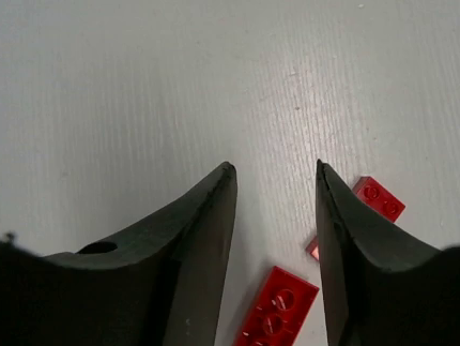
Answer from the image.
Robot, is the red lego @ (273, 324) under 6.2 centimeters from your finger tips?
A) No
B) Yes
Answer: A) No
